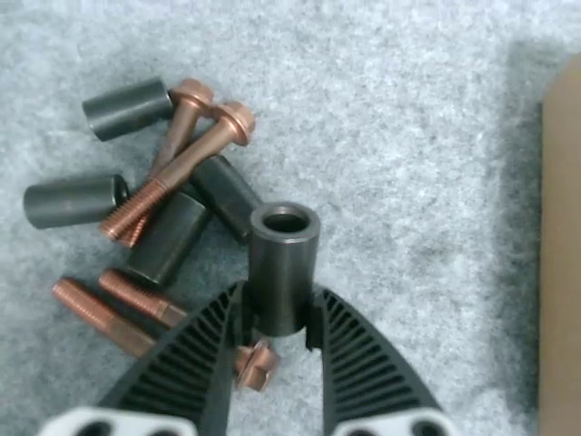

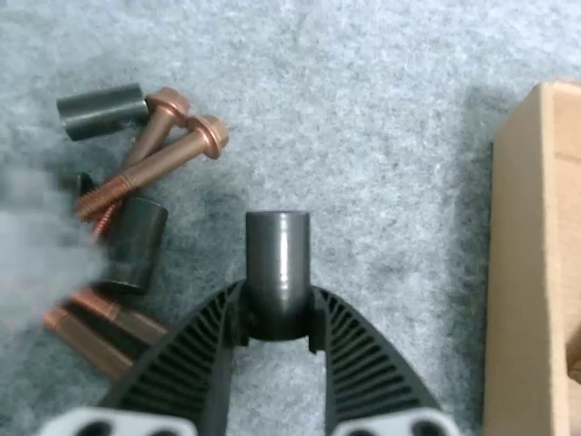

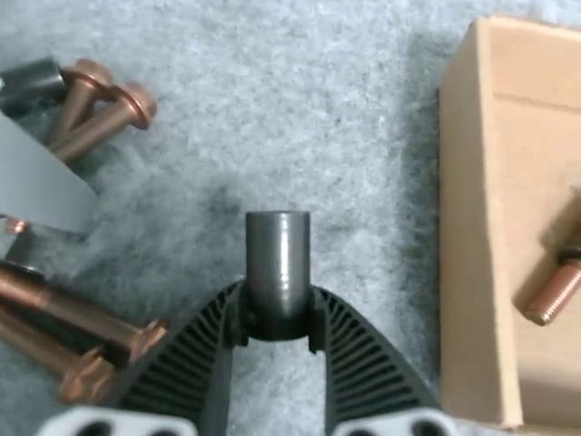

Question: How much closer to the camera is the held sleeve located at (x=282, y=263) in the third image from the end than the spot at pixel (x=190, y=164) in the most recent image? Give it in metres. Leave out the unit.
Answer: 0.060

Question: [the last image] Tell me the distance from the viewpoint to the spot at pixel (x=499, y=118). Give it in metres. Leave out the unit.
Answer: 0.196

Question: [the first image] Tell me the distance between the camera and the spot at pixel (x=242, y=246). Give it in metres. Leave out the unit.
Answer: 0.162

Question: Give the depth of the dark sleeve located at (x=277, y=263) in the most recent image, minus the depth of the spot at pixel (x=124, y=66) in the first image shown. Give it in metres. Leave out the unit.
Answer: -0.071

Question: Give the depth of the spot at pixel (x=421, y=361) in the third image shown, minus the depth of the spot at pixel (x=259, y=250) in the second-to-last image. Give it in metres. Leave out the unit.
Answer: 0.037

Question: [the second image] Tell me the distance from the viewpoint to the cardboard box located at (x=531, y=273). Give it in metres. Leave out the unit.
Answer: 0.148

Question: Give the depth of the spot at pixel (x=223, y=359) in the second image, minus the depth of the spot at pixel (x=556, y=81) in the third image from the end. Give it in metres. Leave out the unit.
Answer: -0.076

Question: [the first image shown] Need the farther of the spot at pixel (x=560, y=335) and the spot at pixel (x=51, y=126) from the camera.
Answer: spot at pixel (x=51, y=126)

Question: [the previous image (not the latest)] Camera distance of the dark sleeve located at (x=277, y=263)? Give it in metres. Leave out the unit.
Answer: 0.114

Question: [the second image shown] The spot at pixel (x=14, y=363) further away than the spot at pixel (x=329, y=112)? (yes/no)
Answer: No

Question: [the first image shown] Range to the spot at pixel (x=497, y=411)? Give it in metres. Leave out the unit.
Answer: 0.148

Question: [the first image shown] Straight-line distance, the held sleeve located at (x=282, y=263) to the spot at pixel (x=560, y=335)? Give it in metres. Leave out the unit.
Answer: 0.104

